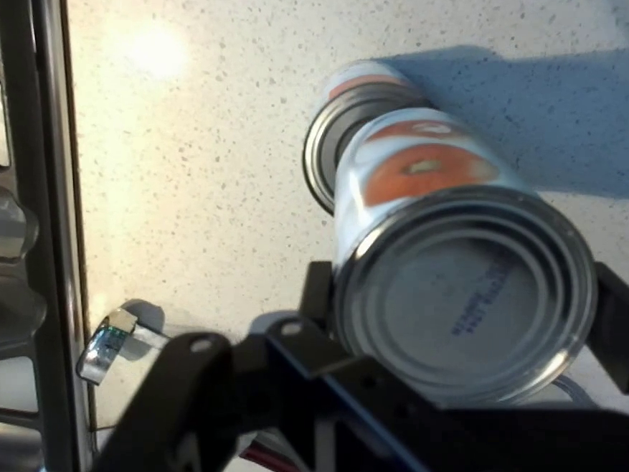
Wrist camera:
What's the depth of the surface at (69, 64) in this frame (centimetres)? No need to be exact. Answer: 35 centimetres.
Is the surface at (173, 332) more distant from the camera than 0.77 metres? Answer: No.
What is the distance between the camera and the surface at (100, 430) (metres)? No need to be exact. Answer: 0.48 metres.
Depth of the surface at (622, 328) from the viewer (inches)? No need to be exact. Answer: 5 inches.
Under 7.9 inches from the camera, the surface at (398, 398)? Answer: Yes.
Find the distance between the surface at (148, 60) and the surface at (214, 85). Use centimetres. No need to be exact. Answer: 4 centimetres.
